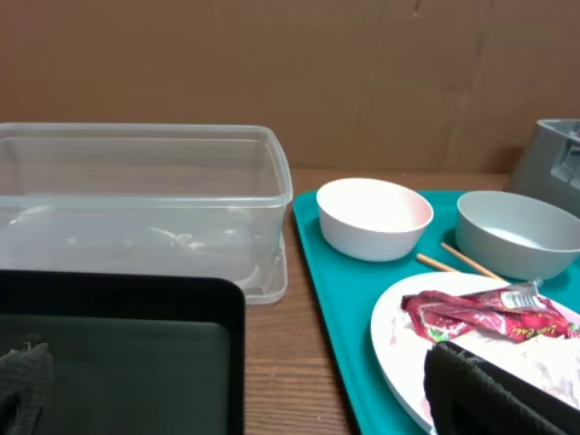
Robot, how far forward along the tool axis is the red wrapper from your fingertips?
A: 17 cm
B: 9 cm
A: 17 cm
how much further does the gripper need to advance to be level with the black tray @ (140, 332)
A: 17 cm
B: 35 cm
A: 17 cm
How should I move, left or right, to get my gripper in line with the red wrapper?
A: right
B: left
A: right
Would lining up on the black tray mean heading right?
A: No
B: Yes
A: No
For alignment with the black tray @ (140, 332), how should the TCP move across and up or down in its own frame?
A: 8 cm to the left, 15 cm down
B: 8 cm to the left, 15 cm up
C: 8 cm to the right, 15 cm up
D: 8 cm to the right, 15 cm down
A: 8 cm to the left, 15 cm down
